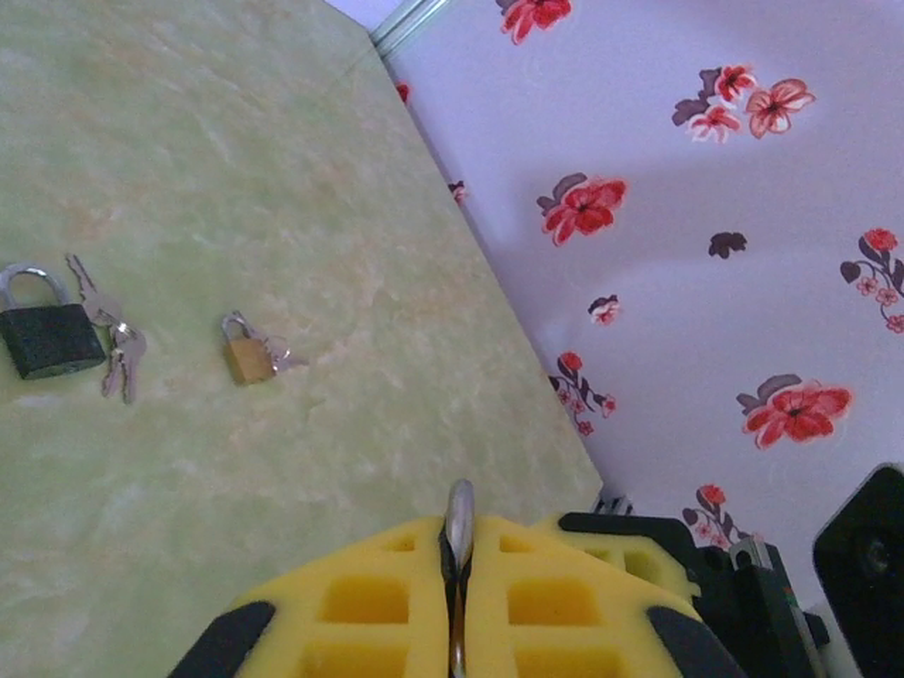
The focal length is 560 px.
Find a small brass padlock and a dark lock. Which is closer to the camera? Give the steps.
Small brass padlock: at (249, 360), depth: about 31.6 cm
Dark lock: at (51, 339), depth: about 22.8 cm
Comparison: 22.8 < 31.6
Closer: dark lock
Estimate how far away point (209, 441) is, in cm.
28.0
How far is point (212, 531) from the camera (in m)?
0.259
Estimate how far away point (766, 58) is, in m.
0.631
